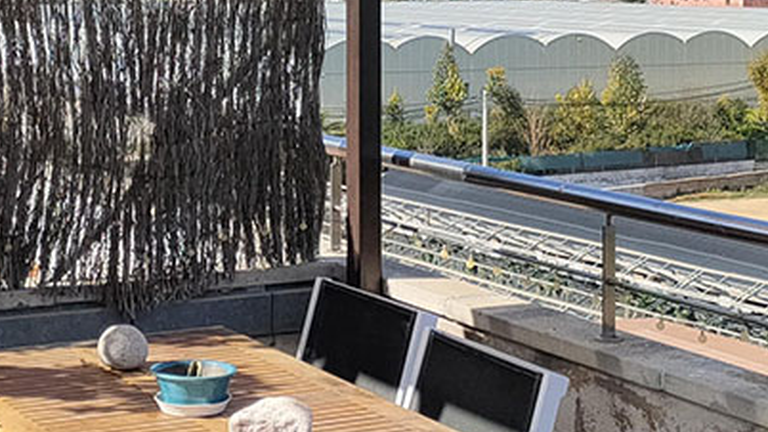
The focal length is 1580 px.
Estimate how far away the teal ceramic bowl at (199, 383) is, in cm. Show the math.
Edge pixels: (150, 371), (237, 369)
True size ≈ 21.9 cm
Apparent size = √((237 − 150)² + (371 − 369)²) = 87 px
Depth = focal length × true size ÷ apparent size = 1580 × 21.9 ÷ 87 = 397.7 cm
